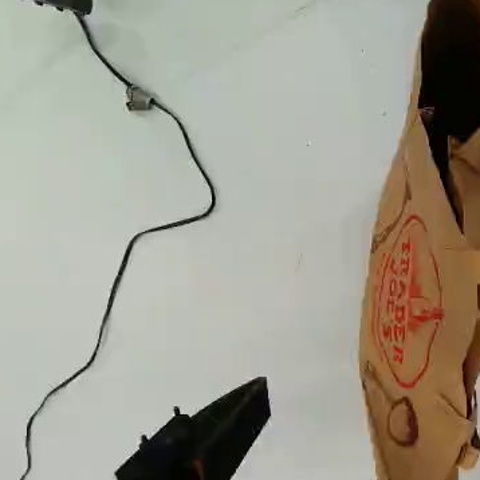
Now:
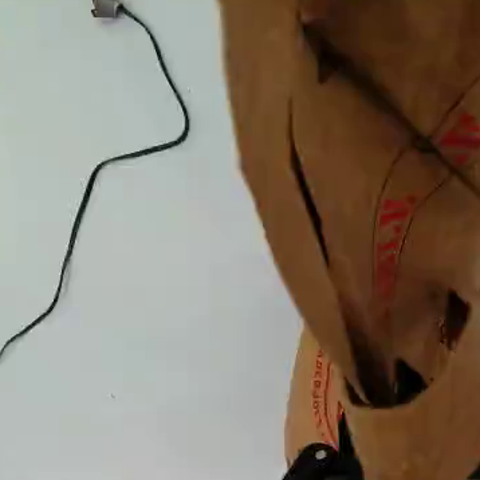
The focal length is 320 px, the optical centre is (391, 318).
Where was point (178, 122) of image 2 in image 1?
[205, 197]
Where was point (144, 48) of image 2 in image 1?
[173, 134]
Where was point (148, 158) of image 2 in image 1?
[178, 230]
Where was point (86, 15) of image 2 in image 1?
[121, 107]
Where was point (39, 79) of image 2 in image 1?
[80, 163]
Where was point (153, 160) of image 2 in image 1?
[183, 231]
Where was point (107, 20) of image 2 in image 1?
[141, 112]
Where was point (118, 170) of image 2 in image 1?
[152, 240]
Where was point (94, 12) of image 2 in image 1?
[129, 105]
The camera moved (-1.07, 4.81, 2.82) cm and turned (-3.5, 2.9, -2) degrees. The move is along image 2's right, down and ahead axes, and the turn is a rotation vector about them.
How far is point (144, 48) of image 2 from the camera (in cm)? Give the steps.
In image 1: (173, 134)
Lens distortion: too large to triangulate
Depth by eye ≈ 43.9 cm
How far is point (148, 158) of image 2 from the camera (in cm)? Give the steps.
In image 1: (178, 230)
Lens distortion: small
Without the rotation = (178, 230) rotated by (3.5, -2.9, 2) degrees = (153, 197)
Parallax in y = 197 - 158 = 39 px
Pixels from centre = 197 - 318 = -121 px
Depth = (focal length · move down - pixels from centre · move ahead) / parallax = (320 · 4.81 - (-121) · 2.82) / 39 = (1539.2 - (-341.22)) / 39 = 1880.42 / 39 = 48.2 cm
